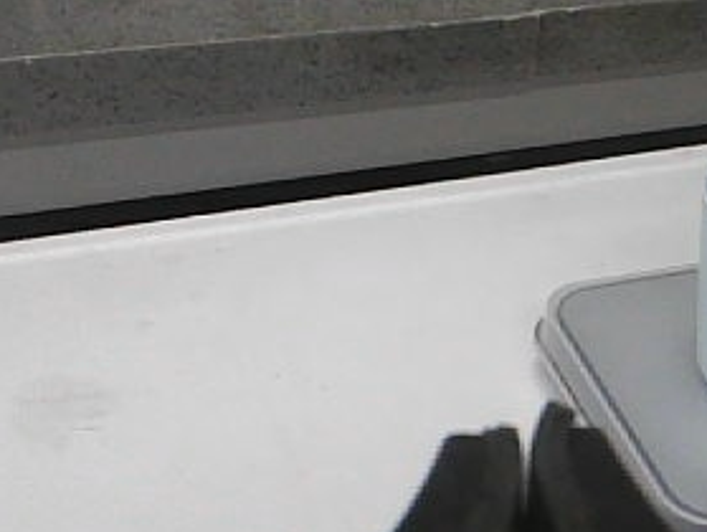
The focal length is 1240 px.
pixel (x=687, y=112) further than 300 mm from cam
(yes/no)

Yes

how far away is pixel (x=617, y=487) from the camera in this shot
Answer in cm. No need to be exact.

10 cm

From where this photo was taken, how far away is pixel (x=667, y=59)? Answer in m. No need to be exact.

0.66 m

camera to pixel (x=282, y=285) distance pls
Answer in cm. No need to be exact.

60 cm

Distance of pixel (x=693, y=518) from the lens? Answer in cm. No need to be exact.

42 cm

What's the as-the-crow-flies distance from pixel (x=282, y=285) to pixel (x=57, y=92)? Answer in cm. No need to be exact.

13 cm

